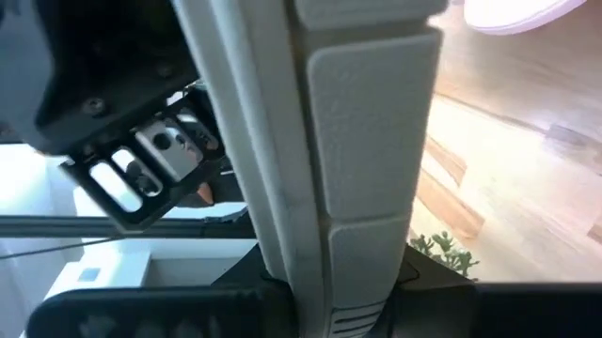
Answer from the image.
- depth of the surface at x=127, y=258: 445 centimeters.
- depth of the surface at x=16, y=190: 311 centimeters.
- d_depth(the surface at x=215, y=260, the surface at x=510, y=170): 406 centimeters.
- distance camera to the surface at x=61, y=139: 8 centimeters.
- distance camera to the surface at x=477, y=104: 33 centimeters.
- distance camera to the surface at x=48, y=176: 359 centimeters.
